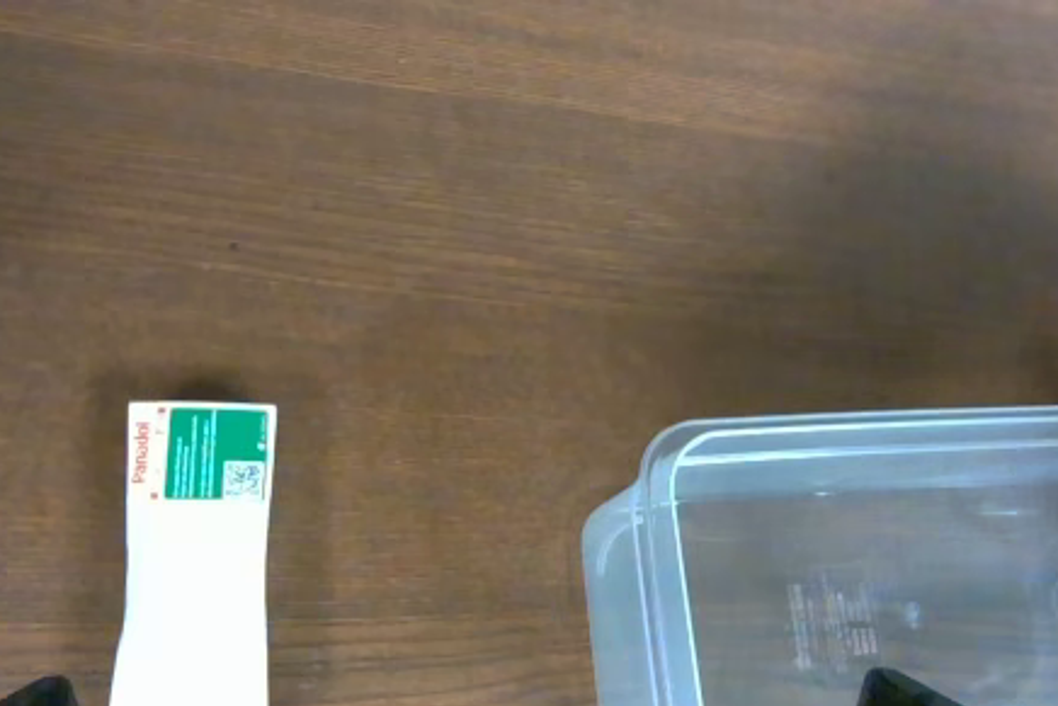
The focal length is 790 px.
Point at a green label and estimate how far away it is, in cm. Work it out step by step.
Location: (217, 437)
Opposite edges: (168, 453), (265, 453)
Apparent size = 265 - 168 = 97 px
Physical size ~ 3.3 cm
Distance = focal length * physical size / apparent size = 790 * 3.3 / 97 = 26.9 cm
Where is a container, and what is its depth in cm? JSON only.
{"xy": [950, 544], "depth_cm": 35.9}
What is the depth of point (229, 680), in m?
0.261
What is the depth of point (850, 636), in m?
0.338
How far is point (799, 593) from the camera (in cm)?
33.8
